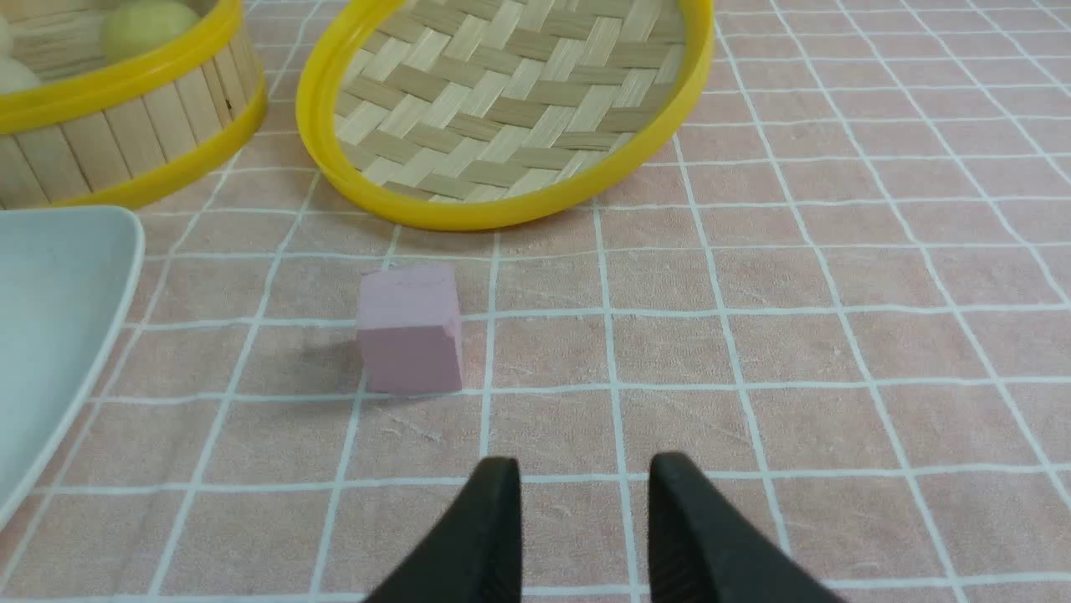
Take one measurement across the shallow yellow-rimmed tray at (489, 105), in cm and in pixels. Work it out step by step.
Real size ≈ 20.8 cm
Edges: (297, 115), (686, 115)
Size in the image = 686 − 297 = 389 px
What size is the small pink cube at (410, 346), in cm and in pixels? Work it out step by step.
Real size ≈ 4.7 cm
Edges: (404, 268), (415, 393)
Size in the image = √((415 − 404)² + (393 − 268)²) = 125 px
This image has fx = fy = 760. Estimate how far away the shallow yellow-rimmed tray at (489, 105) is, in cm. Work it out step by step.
Distance = focal length × real size / size in the image = 760 × 20.8 / 389 = 40.6 cm
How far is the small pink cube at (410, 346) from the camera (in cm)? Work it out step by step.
Distance = focal length × real size / size in the image = 760 × 4.7 / 125 = 28.6 cm
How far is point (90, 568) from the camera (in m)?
0.24
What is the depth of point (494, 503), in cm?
9.7
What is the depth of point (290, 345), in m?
0.31
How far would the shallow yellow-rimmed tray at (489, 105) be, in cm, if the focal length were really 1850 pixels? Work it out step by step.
Distance = focal length × real size / size in the image = 1850 × 20.8 / 389 = 98.9 cm
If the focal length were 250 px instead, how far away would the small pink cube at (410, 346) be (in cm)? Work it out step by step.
Distance = focal length × real size / size in the image = 250 × 4.7 / 125 = 9.4 cm
